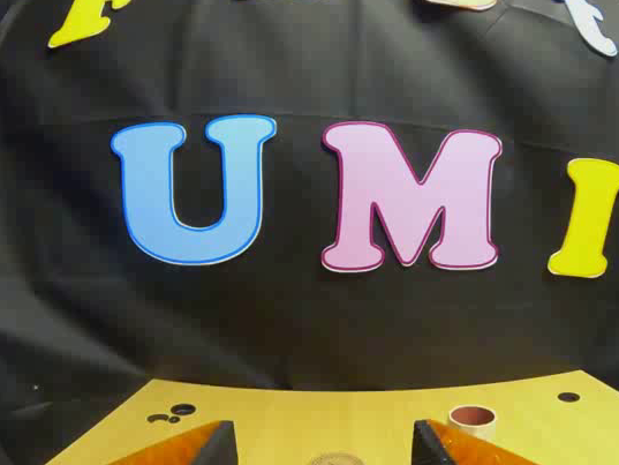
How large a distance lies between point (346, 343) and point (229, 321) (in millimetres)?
243

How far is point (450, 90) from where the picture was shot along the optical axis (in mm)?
659

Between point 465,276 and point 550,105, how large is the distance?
476 millimetres

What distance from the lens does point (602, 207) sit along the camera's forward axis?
65.4cm

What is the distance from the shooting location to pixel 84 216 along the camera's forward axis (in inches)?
26.13

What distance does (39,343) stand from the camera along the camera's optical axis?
0.613 m

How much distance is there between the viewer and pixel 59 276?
650 millimetres

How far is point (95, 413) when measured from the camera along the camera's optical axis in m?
0.645

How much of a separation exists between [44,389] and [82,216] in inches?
17.55

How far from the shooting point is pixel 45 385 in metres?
0.596

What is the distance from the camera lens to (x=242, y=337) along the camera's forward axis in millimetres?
720

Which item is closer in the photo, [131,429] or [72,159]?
[131,429]

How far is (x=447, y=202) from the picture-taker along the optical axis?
2.227 feet

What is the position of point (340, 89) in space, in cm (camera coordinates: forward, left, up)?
(66.3, -5.7, 31.4)

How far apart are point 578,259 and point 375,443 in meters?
0.627

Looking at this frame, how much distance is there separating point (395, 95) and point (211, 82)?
1.177ft

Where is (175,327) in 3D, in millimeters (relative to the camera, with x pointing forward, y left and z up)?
(717, 284, -220)

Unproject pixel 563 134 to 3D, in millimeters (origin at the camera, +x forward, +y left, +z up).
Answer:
(647, -549, 259)

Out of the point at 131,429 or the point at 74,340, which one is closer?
the point at 131,429

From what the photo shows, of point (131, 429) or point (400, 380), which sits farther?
point (400, 380)

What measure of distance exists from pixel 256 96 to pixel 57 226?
51.1cm
